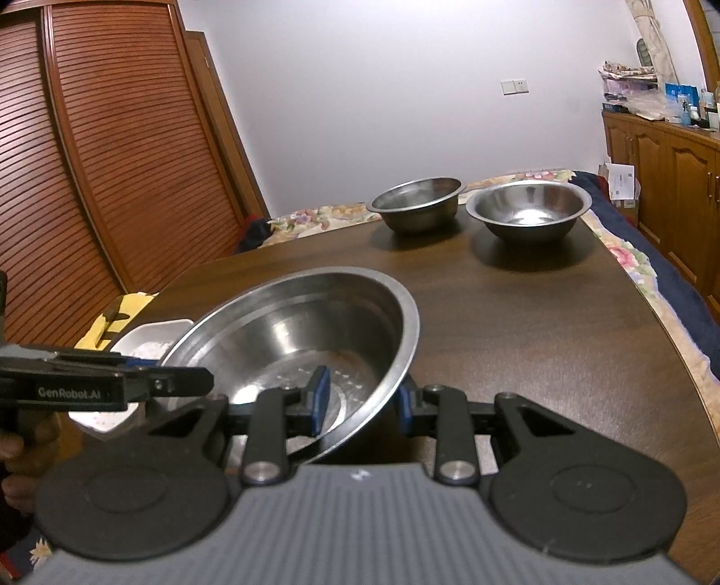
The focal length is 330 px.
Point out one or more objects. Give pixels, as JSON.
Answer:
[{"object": "slatted wooden wardrobe", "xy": [90, 157]}]

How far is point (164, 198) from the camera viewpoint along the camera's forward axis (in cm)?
101.3

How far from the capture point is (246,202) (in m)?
1.414

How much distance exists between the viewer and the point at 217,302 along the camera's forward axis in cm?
40.0

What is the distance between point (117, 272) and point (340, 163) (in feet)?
5.394

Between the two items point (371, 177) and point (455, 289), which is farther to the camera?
point (371, 177)

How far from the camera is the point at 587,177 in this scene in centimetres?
104.0

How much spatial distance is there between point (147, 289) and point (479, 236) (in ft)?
3.351

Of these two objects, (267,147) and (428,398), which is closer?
(428,398)

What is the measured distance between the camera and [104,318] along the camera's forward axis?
0.697 meters

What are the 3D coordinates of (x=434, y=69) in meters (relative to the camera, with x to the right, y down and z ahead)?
(0.426, -1.354, 1.623)

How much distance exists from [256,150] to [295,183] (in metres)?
0.402

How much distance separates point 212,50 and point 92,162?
5.957ft

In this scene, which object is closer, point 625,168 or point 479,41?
point 625,168

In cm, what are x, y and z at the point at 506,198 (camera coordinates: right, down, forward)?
(15.6, -10.7, 32.9)

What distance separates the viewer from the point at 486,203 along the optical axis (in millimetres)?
329

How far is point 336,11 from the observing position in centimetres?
151.7

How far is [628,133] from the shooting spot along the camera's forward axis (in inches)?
46.98
